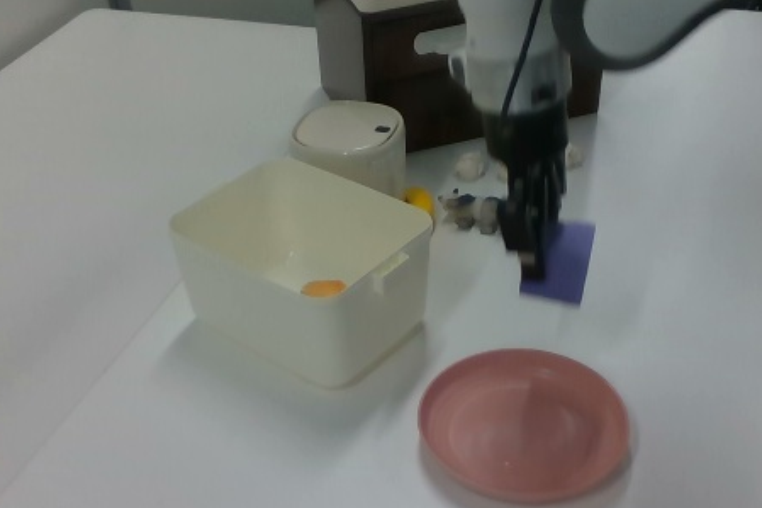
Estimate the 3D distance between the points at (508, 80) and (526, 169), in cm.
8.8
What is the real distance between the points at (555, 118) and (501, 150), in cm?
5.5
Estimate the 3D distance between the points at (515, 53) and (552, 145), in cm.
9.7
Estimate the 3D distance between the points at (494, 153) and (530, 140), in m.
0.039
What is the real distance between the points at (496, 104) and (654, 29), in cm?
17.4
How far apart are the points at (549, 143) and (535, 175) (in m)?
0.038
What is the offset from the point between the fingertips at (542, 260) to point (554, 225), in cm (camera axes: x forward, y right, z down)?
0.4, 1.2, -3.5
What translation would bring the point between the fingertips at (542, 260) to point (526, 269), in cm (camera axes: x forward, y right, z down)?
-3.5, -2.1, 0.8
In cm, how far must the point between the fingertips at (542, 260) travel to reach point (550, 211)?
4.8
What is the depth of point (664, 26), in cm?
74.1
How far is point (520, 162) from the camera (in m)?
0.913
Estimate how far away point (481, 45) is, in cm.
86.3
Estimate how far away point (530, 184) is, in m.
0.922
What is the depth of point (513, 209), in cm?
90.8
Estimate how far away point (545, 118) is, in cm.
89.2
